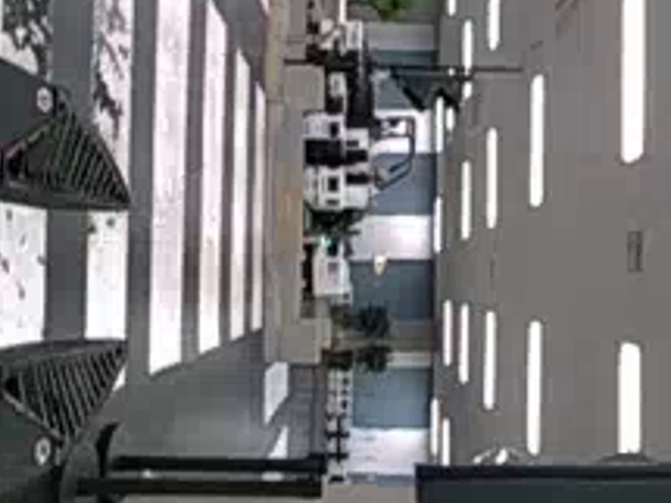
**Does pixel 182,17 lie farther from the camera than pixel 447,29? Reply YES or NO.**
NO

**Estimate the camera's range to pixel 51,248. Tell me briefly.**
The depth of pixel 51,248 is 2.18m.

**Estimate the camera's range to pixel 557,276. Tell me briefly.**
Measured from the camera, pixel 557,276 is 5.58m away.

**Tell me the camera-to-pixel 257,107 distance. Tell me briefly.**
Looking through the camera, pixel 257,107 is about 5.99m away.

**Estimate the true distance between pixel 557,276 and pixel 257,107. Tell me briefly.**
Going straight from pixel 557,276 to pixel 257,107 covers 2.95m.

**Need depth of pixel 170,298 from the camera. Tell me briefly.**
The depth of pixel 170,298 is 3.43m.

